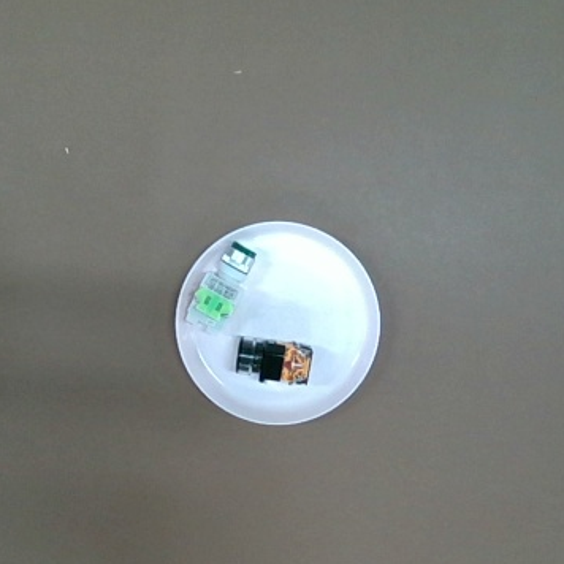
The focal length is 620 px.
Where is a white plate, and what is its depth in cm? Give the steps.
Location: (311, 295)
Edge pixels: (176, 323), (379, 323)
Size in the image = 379 - 176 = 203 px
Physical size ≈ 18.4 cm
Depth = focal length × physical size / size in the image = 620 × 18.4 / 203 = 56.2 cm
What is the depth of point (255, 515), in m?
0.604
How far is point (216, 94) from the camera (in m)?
0.533
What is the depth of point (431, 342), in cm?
56.5
